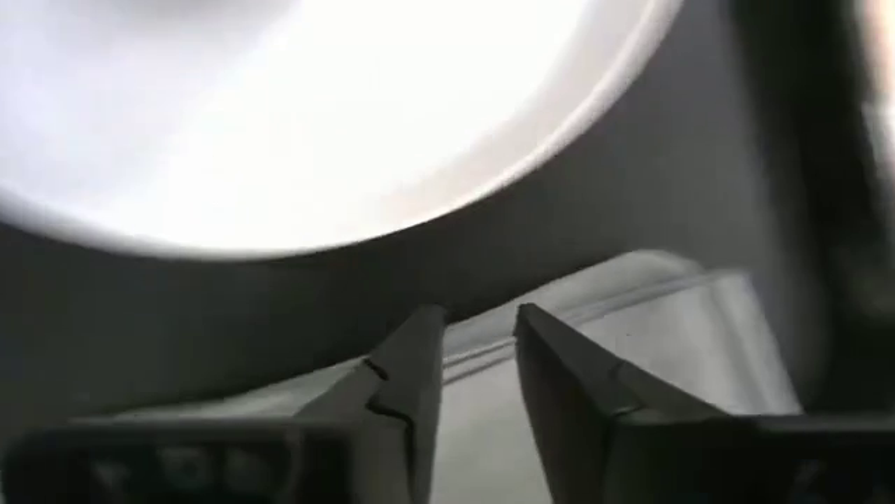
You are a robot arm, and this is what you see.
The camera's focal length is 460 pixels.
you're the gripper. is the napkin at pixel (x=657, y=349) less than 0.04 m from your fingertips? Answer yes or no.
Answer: No.
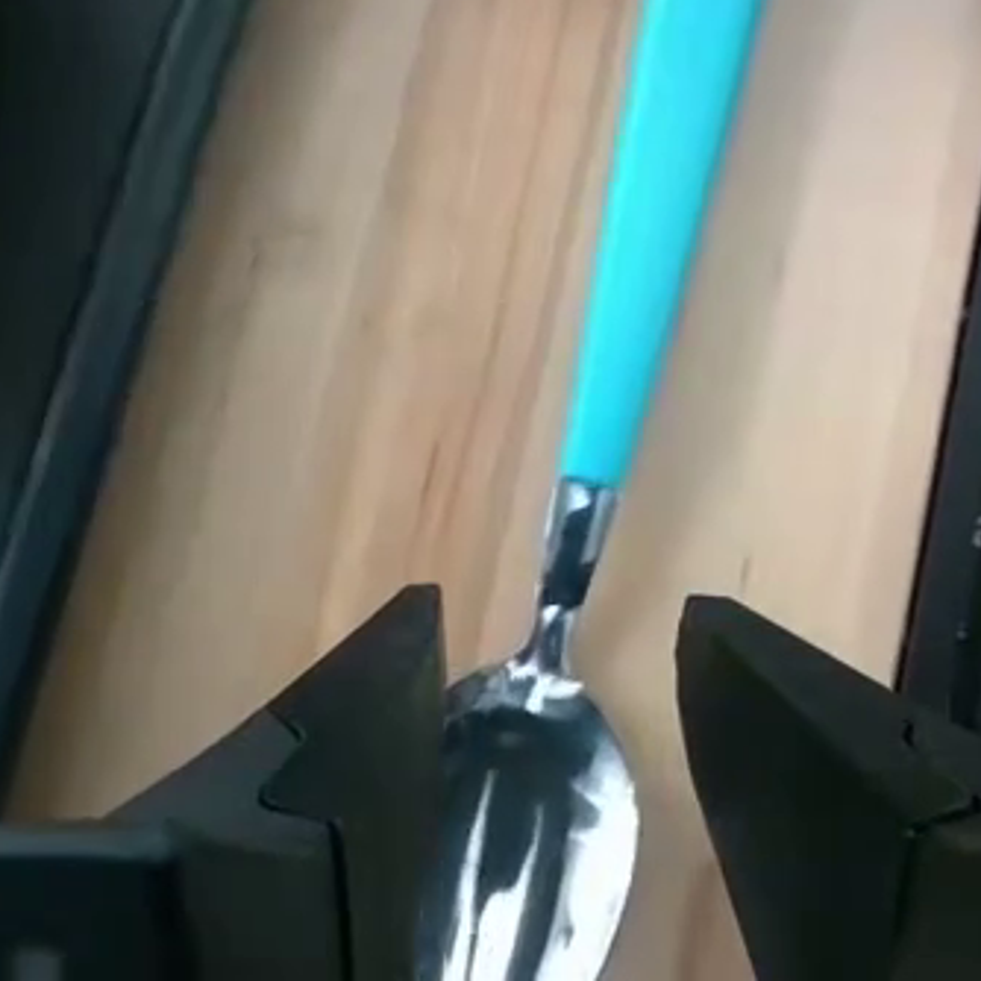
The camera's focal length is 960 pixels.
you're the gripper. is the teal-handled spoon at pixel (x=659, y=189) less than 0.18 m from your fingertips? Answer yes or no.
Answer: Yes.
